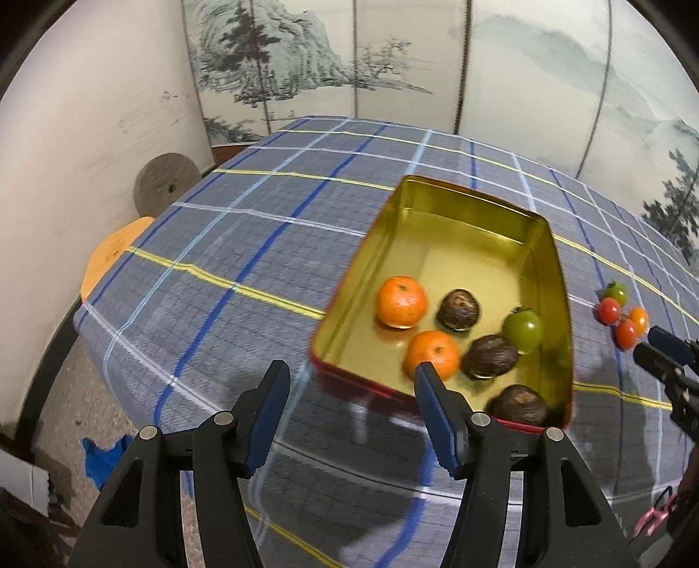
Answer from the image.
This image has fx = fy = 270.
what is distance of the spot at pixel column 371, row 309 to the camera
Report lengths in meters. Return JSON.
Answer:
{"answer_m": 0.223}
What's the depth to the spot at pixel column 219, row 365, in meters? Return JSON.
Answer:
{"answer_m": 0.193}
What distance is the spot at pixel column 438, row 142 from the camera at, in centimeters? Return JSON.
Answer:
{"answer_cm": 48.1}
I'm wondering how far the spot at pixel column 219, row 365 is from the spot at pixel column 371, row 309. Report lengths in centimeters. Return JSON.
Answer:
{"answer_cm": 13.5}
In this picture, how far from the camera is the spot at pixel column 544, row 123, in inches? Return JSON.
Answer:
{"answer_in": 22.9}
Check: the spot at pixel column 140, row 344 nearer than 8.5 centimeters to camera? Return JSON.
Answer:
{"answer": false}
